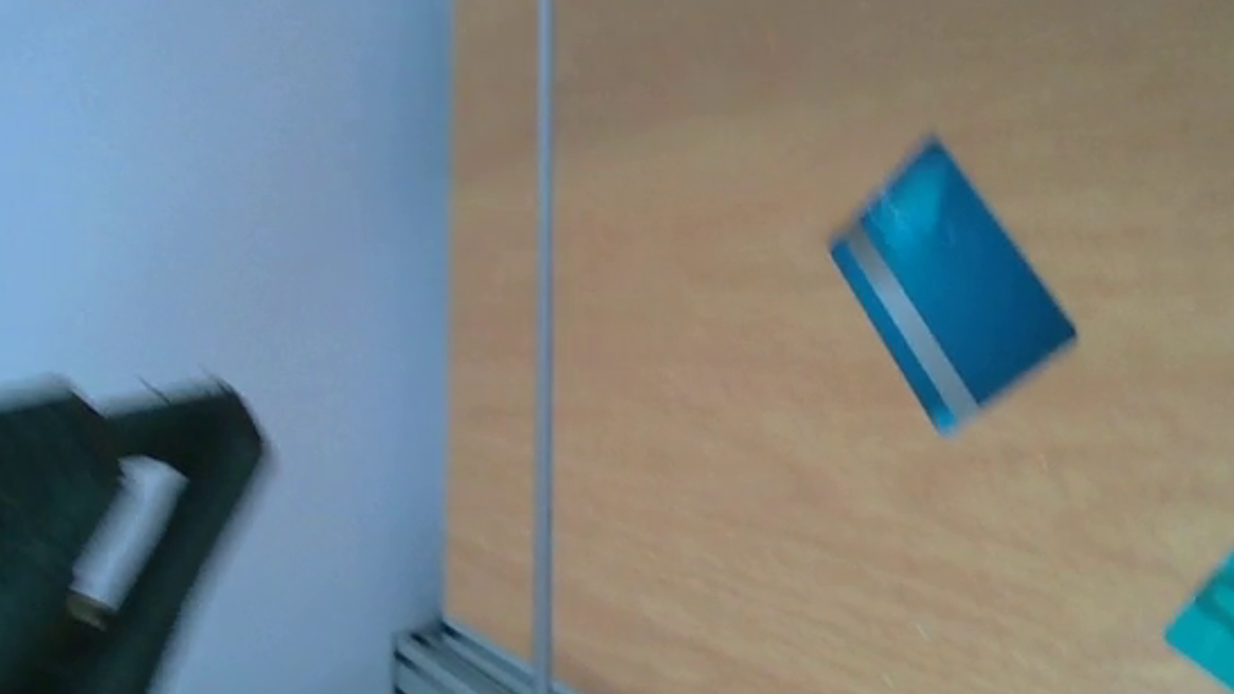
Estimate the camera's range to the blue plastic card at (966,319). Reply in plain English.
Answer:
Roughly 28.3 cm.
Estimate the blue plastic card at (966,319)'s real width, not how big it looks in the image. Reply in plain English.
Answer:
Looks like 5.1 cm.
